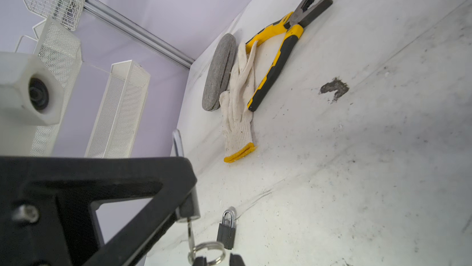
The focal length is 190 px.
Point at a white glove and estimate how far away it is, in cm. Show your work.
Location: (235, 98)
Edge pixels: (237, 160), (238, 46)
Size in pixels = sqrt((238 - 237)^2 + (160 - 46)^2) = 114 px
Physical size: about 21.7 cm
Depth = focal length * physical size / size in pixels = 190 * 21.7 / 114 = 36.2 cm
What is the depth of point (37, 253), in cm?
6.4
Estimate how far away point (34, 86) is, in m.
0.112
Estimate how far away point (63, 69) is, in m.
0.466
